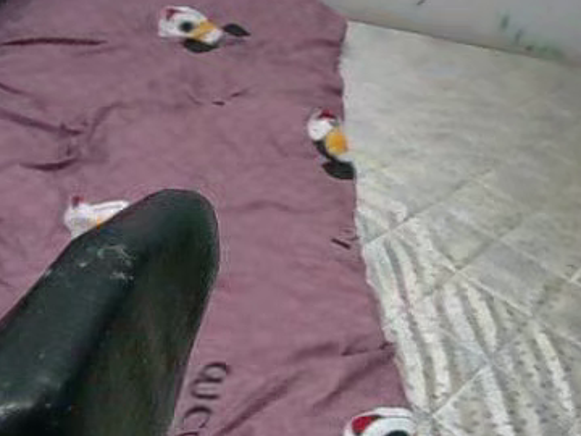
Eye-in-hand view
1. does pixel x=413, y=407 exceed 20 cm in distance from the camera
Yes.
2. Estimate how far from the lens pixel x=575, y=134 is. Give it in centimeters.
That's 101.4 cm.
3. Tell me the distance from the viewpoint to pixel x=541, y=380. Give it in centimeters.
It's roughly 58.3 cm from the lens.
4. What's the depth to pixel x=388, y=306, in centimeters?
It's 63.2 cm away.
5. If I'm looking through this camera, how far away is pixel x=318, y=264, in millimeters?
Estimated at 628 mm.
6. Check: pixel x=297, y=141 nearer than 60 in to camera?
Yes.
